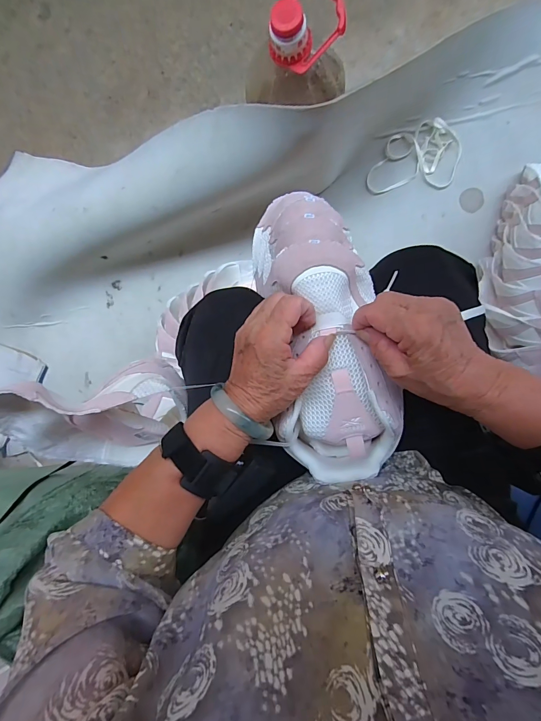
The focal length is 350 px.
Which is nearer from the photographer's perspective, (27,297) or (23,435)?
(23,435)

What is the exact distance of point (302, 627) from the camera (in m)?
0.19

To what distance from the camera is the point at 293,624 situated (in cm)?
19.1

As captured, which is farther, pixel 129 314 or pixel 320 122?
pixel 129 314

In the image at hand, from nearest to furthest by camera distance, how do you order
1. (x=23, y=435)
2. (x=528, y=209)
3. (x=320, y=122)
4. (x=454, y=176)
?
(x=23, y=435) → (x=320, y=122) → (x=528, y=209) → (x=454, y=176)

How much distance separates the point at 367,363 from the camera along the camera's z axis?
308 mm

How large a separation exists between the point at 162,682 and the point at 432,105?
941 mm

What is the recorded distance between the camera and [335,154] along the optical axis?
671mm

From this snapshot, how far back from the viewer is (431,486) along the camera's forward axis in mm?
327

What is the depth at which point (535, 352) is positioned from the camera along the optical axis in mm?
578

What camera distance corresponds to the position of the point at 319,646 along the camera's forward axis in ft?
0.60

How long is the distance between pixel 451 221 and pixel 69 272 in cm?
87.0

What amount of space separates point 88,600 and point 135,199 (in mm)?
652

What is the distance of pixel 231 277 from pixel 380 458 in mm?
472

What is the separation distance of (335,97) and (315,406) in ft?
1.65

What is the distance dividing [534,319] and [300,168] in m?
0.49

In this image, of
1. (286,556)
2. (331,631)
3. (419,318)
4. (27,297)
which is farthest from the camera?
(27,297)

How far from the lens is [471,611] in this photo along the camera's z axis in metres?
0.19

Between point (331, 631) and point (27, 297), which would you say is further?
point (27, 297)

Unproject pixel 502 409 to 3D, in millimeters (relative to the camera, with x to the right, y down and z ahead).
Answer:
(165, 35, 246)

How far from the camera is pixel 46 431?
387 millimetres

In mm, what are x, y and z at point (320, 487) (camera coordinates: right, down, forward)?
(49, 123, 335)

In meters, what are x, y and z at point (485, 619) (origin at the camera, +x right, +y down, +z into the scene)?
(0.117, 0.141, 0.188)
